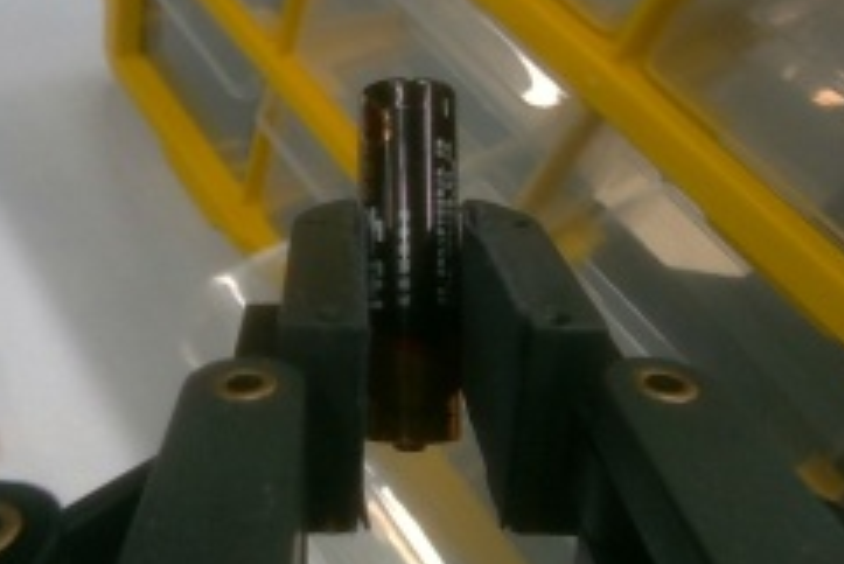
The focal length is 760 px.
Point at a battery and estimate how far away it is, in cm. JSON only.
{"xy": [407, 124], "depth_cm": 10.2}
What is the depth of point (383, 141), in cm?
10.4
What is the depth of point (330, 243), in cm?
9.1
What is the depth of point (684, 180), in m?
0.179
